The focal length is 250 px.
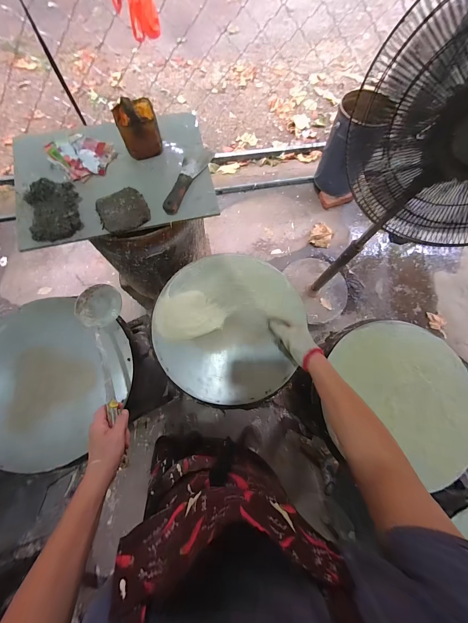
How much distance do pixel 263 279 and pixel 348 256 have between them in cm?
58.4

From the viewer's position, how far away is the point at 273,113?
2.079 meters

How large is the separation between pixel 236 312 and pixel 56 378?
1.522 feet

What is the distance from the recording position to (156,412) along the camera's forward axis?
4.450 ft

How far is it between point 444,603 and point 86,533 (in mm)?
405

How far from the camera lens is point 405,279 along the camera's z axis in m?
1.639

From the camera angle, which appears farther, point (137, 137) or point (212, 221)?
point (212, 221)

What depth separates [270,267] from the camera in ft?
2.291

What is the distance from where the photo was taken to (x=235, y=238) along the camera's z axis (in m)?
1.639

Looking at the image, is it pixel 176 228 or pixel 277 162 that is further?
pixel 277 162

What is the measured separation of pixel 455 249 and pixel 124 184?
2.077 metres

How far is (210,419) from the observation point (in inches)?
53.30

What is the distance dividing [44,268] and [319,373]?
173.1 cm

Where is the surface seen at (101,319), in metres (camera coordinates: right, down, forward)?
(-0.294, 0.018, 0.556)

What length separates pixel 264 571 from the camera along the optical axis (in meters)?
0.224

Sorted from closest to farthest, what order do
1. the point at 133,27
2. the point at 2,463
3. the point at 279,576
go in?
the point at 279,576 → the point at 2,463 → the point at 133,27

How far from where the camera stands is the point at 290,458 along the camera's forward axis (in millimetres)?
1312

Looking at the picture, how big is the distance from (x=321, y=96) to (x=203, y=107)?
1034 millimetres

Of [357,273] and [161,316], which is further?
[357,273]

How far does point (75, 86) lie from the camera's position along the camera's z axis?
1.991 meters

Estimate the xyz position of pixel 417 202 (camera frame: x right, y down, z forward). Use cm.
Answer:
(50.1, -29.9, 68.6)

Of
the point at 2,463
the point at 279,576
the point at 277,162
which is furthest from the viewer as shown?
the point at 277,162

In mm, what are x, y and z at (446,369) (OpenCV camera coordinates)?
(529, 144, 626)
